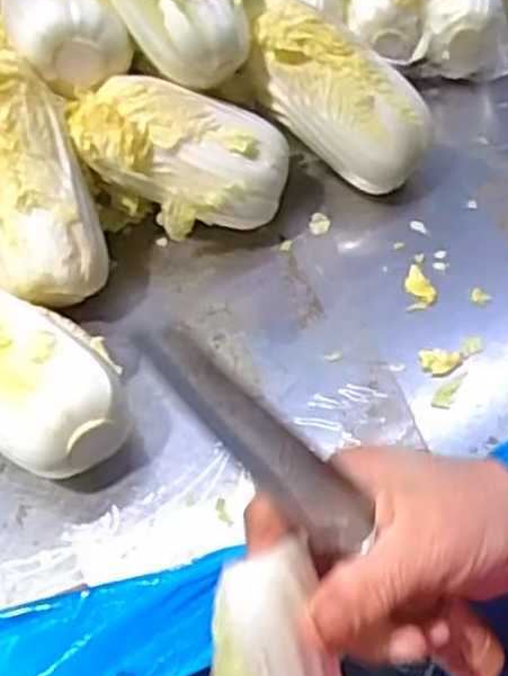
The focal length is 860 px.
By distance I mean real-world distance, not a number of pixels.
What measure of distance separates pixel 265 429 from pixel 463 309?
0.159m

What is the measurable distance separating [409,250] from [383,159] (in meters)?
0.065

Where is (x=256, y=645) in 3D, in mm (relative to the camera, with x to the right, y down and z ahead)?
(1, 99, 270)

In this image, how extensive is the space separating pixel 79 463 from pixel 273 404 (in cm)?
12.4

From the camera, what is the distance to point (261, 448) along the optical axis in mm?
543

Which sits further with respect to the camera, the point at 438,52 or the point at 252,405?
the point at 438,52

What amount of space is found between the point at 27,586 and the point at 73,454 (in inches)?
3.13

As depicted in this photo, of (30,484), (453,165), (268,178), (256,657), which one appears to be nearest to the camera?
(256,657)

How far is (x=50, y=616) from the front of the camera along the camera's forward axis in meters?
0.465

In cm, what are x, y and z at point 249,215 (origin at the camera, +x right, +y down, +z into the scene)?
(-0.2, -8.1, 59.6)

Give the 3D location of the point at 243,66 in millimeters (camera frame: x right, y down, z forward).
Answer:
(-5, -183, 618)

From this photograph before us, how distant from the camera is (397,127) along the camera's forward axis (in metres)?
0.612

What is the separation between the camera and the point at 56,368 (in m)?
0.496

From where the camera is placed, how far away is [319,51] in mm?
595

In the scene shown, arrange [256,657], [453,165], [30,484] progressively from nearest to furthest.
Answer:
[256,657] < [30,484] < [453,165]

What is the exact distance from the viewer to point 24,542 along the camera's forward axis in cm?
50.7

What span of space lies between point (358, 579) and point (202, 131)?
37.3 cm

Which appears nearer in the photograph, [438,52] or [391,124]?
[391,124]

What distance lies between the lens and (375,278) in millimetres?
610

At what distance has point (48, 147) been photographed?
1.845 ft

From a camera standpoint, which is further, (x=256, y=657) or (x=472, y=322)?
(x=472, y=322)

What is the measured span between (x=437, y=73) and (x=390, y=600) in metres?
0.523

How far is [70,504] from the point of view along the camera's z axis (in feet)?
1.697
